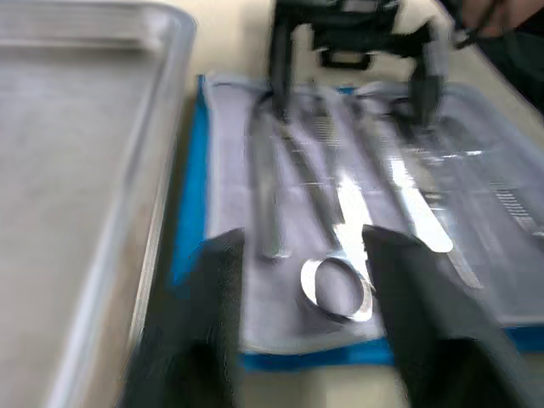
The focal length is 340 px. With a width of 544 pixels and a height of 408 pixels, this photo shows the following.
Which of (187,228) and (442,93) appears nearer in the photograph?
(187,228)

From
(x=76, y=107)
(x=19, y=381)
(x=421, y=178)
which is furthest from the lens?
(x=76, y=107)

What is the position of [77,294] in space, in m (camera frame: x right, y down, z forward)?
(-0.074, 0.035, 0.125)

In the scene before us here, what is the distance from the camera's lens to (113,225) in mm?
144

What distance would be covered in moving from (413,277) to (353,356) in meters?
0.048

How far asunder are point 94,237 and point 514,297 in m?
0.170

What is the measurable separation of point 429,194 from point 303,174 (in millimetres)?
61

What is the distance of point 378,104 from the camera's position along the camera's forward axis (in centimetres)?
20.5

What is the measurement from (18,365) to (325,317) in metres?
0.104

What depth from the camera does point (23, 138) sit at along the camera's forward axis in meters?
0.186

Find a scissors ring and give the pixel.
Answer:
(336, 291)

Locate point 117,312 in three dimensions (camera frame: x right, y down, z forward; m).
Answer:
(-0.054, 0.038, 0.115)

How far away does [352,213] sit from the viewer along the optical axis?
0.145 m

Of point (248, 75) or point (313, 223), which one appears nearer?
point (313, 223)

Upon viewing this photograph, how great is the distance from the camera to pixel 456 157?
0.177 m

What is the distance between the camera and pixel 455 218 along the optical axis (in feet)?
0.490

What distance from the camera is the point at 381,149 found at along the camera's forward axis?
178 millimetres

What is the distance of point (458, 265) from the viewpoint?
0.437 ft
